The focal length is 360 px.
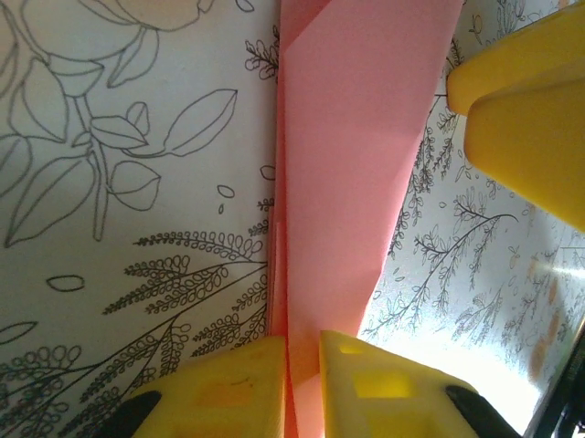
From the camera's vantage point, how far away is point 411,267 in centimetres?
13.5

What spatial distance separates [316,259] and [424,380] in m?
0.04

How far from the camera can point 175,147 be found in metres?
0.07

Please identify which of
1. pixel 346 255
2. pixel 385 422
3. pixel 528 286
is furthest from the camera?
pixel 528 286

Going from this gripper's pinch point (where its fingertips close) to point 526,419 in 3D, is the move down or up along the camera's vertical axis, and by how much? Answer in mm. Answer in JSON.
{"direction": "down", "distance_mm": 122}

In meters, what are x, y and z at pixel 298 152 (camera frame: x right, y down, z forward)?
(0.001, -0.017, 0.089)

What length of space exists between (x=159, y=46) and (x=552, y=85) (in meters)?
0.07

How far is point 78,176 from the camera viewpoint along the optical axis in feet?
0.20

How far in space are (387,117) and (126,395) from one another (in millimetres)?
96

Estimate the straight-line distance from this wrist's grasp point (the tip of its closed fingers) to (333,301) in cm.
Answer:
1.7

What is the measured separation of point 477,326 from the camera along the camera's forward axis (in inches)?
7.26

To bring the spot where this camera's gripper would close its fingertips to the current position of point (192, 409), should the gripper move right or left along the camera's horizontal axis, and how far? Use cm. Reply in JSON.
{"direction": "left", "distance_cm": 1.9}

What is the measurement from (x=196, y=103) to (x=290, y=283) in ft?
0.16

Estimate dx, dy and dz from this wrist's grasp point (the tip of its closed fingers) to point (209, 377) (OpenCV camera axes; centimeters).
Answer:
(-1.9, -0.3, -2.2)

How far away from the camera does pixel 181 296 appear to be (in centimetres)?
7.5

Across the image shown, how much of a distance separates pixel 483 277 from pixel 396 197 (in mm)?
98

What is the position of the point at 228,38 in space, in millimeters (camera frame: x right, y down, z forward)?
(-14, -38, 75)

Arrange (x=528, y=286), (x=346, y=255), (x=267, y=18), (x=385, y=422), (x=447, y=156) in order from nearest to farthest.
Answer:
(x=385, y=422)
(x=267, y=18)
(x=346, y=255)
(x=447, y=156)
(x=528, y=286)

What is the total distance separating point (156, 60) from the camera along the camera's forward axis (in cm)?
6.6

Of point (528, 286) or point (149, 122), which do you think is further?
point (528, 286)

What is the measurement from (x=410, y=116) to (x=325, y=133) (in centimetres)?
3.8

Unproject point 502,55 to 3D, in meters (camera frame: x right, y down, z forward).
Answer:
(0.074, -0.059, 0.126)

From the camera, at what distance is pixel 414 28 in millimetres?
108

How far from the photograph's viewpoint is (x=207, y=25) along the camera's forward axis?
7.2 cm

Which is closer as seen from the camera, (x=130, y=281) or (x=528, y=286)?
(x=130, y=281)

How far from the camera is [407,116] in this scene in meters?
0.11

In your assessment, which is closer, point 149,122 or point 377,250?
point 149,122
